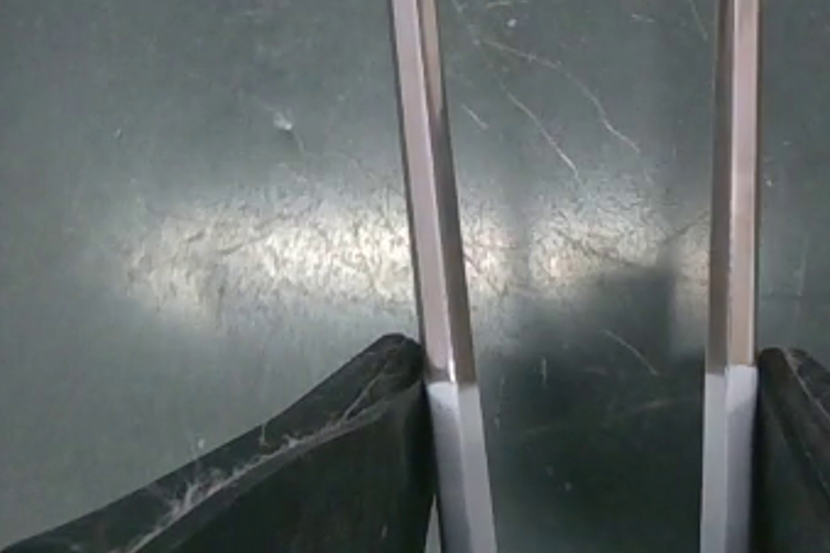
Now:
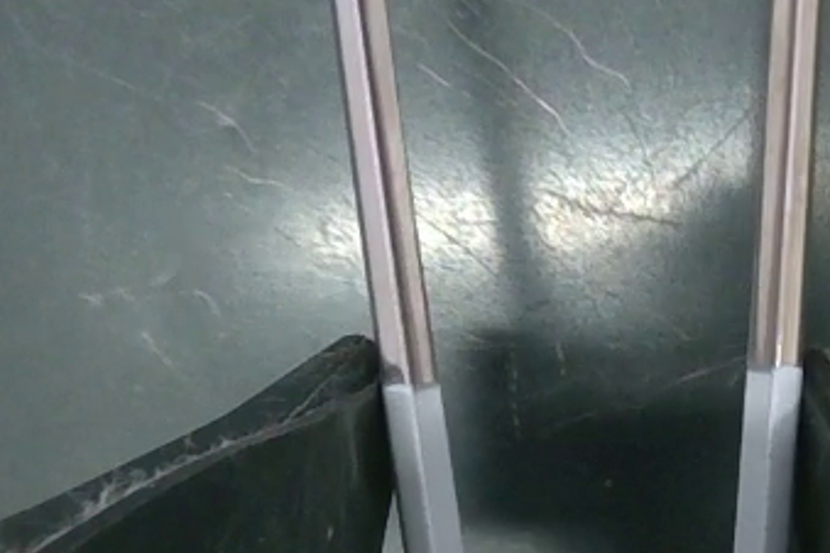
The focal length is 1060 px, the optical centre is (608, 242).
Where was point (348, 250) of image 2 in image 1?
[375, 252]
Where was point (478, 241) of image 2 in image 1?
[489, 262]
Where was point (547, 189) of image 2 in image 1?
[555, 228]
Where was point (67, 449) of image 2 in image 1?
[87, 389]
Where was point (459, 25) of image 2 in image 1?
[502, 78]
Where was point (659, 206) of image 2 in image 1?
[648, 257]
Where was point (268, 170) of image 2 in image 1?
[313, 172]
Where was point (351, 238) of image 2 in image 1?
[379, 241]
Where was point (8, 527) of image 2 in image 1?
on the gripper
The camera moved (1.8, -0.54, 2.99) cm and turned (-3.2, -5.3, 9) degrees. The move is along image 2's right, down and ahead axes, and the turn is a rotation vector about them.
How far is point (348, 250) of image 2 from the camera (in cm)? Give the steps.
Same point in image 1: (375, 252)
Lens distortion: small
With the camera's turn undone = (375, 252) rotated by (3.2, 5.3, -9) degrees = (475, 221)
Shift in x = 475 - 348 = 127 px
Pixels from centre = 475 - 608 = -133 px
Depth = (focal length * move right - pixels from centre * move ahead) / shift = (1060 * 1.8 - (-133) * 2.99) / 127 = (1908 - (-397.67)) / 127 = 2305.67 / 127 = 18.2 cm
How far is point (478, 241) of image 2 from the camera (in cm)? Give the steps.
Same point in image 1: (489, 262)
Lens distortion: small
With the camera's turn undone = (489, 262) rotated by (3.2, 5.3, -9) degrees = (587, 214)
Shift in x = 587 - 478 = 109 px
Pixels from centre = 587 - 608 = -21 px
Depth = (focal length * move right - pixels from centre * move ahead) / shift = (1060 * 1.8 - (-21) * 2.99) / 109 = (1908 - (-62.79)) / 109 = 1970.79 / 109 = 18.1 cm
